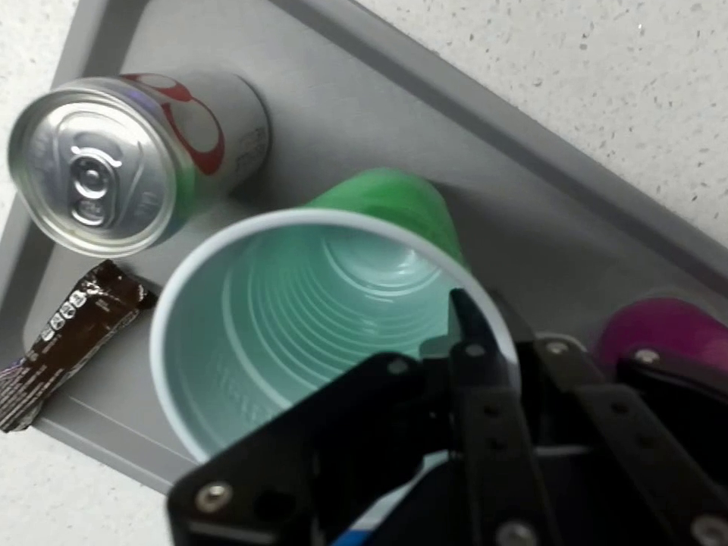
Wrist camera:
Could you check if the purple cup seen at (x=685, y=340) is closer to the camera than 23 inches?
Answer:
Yes.
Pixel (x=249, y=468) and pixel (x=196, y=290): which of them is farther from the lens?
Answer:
Pixel (x=196, y=290).
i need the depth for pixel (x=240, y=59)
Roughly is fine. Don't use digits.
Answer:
Ten inches.
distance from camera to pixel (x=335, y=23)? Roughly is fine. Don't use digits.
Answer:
Ten inches.
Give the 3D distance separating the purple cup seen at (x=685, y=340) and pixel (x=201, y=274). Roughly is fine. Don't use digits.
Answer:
Eight inches.
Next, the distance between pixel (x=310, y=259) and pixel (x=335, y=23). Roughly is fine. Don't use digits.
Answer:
Four inches.
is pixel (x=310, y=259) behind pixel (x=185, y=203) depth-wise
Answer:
Yes.
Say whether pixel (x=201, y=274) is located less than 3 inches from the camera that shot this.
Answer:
No.
